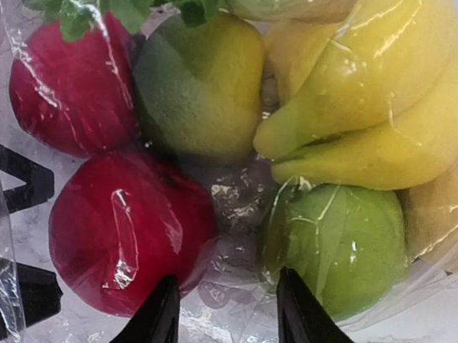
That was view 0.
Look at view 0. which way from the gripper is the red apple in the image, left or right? left
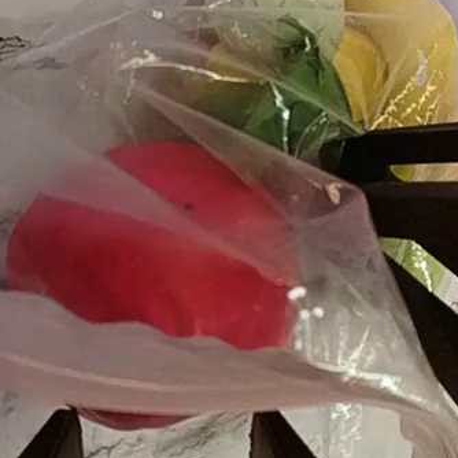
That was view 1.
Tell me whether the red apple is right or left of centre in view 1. left
